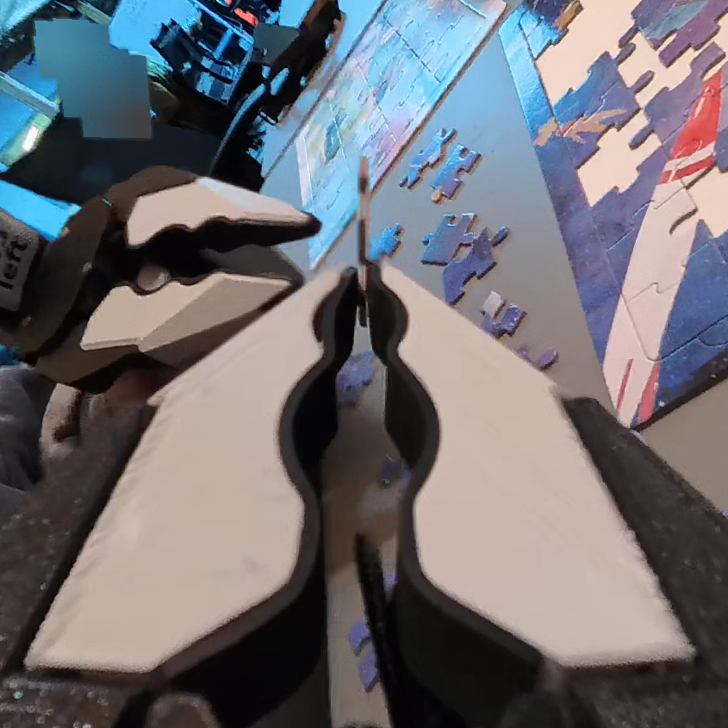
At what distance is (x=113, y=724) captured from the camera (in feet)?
0.198

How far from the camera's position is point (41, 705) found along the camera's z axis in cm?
6.2

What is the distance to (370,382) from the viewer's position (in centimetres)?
34.2

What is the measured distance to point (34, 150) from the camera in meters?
1.358

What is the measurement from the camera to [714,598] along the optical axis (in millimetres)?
70

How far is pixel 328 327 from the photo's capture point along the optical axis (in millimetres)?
114

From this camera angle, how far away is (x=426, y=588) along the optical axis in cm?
7.1

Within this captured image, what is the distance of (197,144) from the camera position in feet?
4.987

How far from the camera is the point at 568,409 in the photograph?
94mm
